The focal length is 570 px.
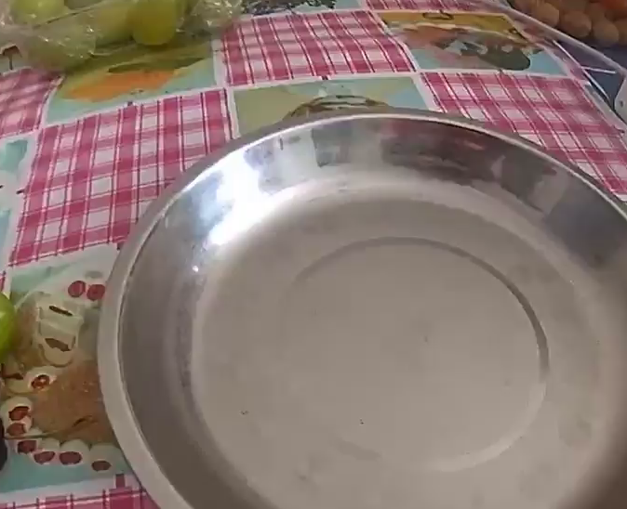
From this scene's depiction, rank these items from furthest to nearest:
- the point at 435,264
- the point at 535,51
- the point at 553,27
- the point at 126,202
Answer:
the point at 553,27
the point at 535,51
the point at 126,202
the point at 435,264

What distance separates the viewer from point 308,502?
18.2 centimetres

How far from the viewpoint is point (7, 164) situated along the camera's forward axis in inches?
12.72

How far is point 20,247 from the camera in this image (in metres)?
0.273

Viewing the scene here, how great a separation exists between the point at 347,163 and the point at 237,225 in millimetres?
63

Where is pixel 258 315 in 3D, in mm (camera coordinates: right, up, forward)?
(-23, -25, 236)

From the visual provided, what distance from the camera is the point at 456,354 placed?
8.82 inches

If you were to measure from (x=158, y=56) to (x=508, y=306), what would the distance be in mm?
306

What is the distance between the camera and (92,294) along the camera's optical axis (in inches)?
9.75

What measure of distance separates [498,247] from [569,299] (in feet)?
0.136

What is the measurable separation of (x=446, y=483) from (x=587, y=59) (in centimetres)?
38.0

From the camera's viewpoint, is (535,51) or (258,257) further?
(535,51)

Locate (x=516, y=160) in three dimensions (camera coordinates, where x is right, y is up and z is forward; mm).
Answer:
(98, 51, 269)

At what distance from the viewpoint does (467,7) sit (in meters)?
0.472

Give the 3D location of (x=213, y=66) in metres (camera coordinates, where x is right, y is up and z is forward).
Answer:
(-0.066, 0.134, 0.379)

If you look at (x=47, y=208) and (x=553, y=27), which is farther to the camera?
(x=553, y=27)

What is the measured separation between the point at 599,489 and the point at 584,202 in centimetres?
13.4

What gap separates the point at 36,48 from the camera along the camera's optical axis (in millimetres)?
373

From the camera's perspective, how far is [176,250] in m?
0.237

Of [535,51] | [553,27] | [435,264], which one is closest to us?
[435,264]

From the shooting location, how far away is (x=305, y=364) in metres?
0.221

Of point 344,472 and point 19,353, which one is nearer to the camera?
point 344,472
